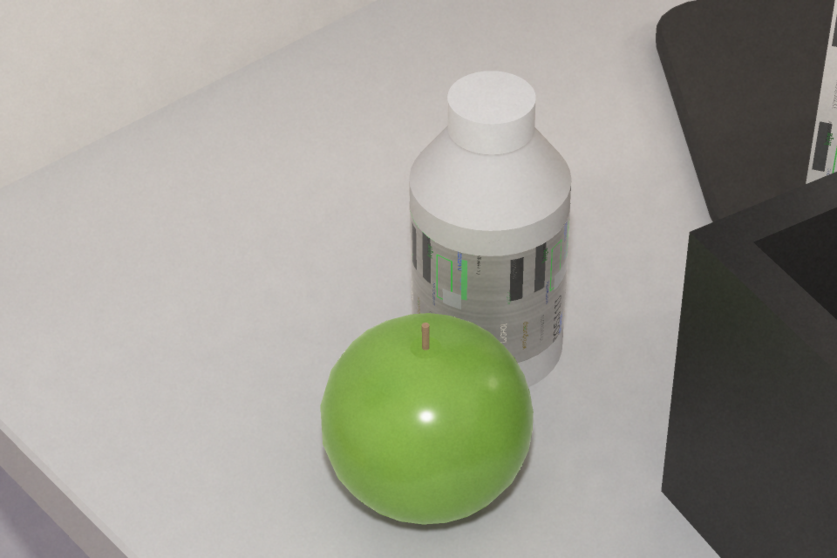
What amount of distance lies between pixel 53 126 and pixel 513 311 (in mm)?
235

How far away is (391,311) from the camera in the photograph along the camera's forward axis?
0.746 metres

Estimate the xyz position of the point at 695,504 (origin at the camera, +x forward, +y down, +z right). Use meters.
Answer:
(0.657, 0.077, 0.094)

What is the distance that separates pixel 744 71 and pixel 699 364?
0.257 m

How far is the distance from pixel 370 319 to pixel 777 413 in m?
0.203

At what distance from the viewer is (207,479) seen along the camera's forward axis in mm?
683

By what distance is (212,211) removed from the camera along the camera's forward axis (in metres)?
0.792

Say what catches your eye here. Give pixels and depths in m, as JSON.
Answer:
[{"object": "bottle", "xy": [493, 221], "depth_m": 0.658}]

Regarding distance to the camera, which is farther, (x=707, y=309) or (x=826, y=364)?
(x=707, y=309)

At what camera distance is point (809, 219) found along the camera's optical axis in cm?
60.0

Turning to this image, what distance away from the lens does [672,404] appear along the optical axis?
2.120ft

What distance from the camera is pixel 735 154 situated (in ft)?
2.623

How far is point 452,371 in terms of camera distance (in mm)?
629

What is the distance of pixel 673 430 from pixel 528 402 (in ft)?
0.164

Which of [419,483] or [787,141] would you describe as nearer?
[419,483]

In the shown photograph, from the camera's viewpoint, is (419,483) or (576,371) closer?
(419,483)

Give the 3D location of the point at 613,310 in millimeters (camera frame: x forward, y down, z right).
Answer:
(745, 12, 75)

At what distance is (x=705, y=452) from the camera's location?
0.637 meters
